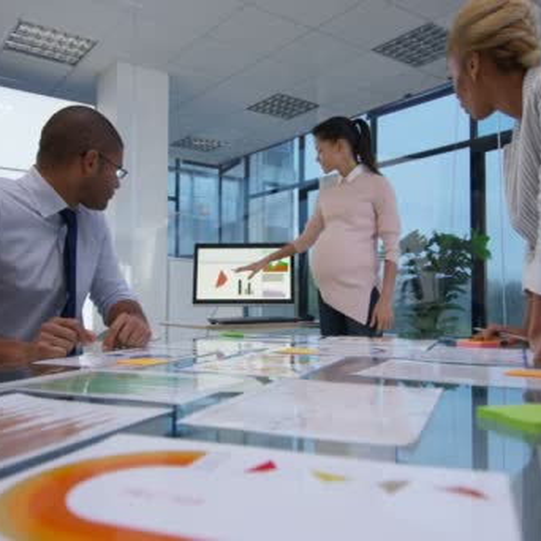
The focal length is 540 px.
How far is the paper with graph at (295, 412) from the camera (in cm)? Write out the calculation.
Opposite edges: (186, 416), (422, 430)
Physical size ≈ 23.6 cm
Size in pixels = sqrt((422 - 186)^2 + (430 - 416)^2) = 236 px
Depth = focal length * physical size / size in pixels = 540 * 23.6 / 236 = 54.0 cm
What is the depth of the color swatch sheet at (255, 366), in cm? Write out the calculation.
Opposite edges: (192, 364), (328, 364)
Physical size ≈ 23.9 cm
Size in pixels = 328 - 192 = 136 px
Depth = focal length * physical size / size in pixels = 540 * 23.9 / 136 = 94.9 cm
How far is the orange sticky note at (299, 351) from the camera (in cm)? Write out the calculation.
Opposite edges: (277, 351), (316, 351)
Physical size ≈ 8.5 cm
Size in pixels = 316 - 277 = 39 px
Depth = focal length * physical size / size in pixels = 540 * 8.5 / 39 = 117.7 cm
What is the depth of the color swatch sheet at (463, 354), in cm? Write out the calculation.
Opposite edges: (413, 355), (530, 363)
Physical size ≈ 23.9 cm
Size in pixels = sqrt((530 - 413)^2 + (363 - 355)^2) = 117 px
Depth = focal length * physical size / size in pixels = 540 * 23.9 / 117 = 110.3 cm
